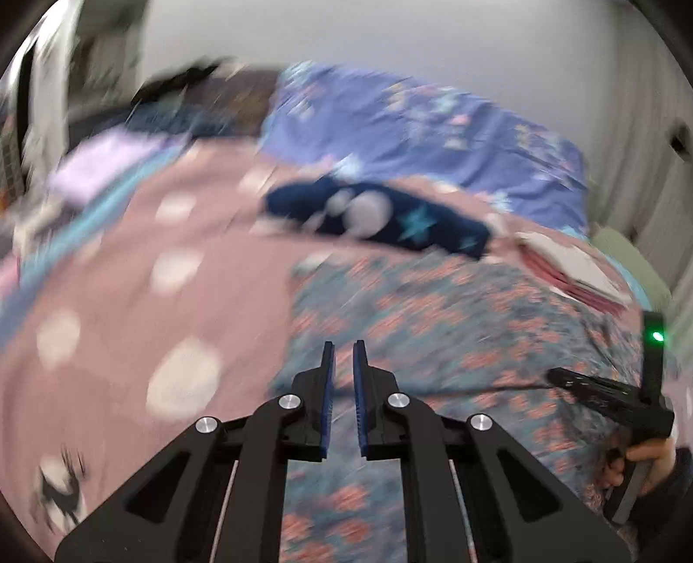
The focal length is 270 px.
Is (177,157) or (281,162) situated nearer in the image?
(177,157)

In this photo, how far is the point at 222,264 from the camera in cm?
29.8

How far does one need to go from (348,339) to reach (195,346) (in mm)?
126

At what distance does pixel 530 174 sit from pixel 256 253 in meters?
1.123

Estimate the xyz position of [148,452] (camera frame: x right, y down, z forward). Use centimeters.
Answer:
(-13.2, 11.4, 11.5)

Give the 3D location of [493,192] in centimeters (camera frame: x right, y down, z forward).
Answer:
(56.9, -34.3, 89.0)

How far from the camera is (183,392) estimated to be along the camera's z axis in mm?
156

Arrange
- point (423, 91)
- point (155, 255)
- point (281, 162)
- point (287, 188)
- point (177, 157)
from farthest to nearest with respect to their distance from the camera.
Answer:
point (423, 91) → point (281, 162) → point (177, 157) → point (287, 188) → point (155, 255)

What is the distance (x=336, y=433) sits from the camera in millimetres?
143

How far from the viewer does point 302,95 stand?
2.701 feet

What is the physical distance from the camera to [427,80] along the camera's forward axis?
2.815 feet

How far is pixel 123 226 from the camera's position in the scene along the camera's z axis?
31.2 centimetres

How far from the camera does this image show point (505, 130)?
844 mm

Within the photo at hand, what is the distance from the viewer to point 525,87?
32.41 inches

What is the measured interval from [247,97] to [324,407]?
112.5 cm

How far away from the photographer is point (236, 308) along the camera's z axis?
24.5cm

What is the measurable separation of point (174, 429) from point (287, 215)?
1.063 ft

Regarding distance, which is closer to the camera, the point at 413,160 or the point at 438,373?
the point at 438,373

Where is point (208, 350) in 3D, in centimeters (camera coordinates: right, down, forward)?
(-11.2, 5.6, 19.4)

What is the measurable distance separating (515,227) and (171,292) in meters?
0.741

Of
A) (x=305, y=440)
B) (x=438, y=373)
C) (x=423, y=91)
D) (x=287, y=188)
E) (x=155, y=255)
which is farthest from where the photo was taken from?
(x=423, y=91)

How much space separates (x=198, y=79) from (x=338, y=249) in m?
1.087

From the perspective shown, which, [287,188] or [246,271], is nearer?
[246,271]
